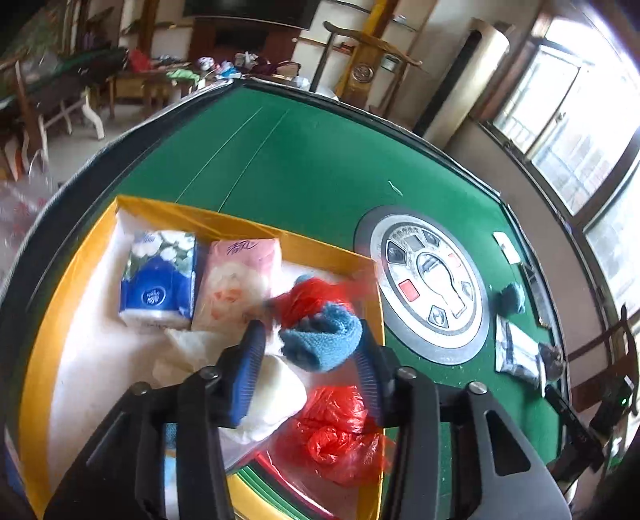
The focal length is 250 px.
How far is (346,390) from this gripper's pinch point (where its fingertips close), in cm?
5.3

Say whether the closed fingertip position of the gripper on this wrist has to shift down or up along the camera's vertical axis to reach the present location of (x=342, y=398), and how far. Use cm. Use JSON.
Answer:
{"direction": "down", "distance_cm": 4.9}

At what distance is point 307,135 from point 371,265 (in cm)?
29.3

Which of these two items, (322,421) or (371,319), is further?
(371,319)

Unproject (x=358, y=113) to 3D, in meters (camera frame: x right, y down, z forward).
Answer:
(0.127, -0.376, 0.526)

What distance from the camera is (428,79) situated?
1529mm

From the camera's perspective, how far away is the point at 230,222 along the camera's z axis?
7.22 inches

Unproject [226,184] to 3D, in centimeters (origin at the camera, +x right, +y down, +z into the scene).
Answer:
(-9.3, -9.0, 26.0)

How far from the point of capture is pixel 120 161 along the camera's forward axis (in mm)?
220

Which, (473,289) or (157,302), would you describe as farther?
(473,289)

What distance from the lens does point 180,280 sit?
15.1 cm

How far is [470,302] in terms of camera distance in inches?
11.17

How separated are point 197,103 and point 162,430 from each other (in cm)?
48.1

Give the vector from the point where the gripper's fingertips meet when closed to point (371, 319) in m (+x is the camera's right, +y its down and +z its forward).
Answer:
(0.050, 0.009, 0.055)

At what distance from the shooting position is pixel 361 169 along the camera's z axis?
0.37 metres

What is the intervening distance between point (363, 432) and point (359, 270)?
0.13 meters

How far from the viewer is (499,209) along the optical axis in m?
0.57

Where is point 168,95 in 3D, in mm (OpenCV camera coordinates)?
(-1003, -1214, 1257)

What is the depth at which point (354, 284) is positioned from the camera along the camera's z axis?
8.39 inches

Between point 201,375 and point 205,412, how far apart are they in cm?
1.8

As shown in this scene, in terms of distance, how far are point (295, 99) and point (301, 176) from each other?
32.2 centimetres

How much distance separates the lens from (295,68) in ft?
5.51

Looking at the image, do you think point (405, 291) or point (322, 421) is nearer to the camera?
point (322, 421)

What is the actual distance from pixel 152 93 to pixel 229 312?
1877 mm

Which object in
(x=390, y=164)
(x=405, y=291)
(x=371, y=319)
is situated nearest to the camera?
(x=371, y=319)

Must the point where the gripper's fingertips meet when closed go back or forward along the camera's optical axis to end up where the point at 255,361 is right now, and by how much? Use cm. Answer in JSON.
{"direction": "back", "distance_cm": 3.7}

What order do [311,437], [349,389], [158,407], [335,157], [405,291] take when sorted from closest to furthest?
[158,407], [311,437], [349,389], [405,291], [335,157]
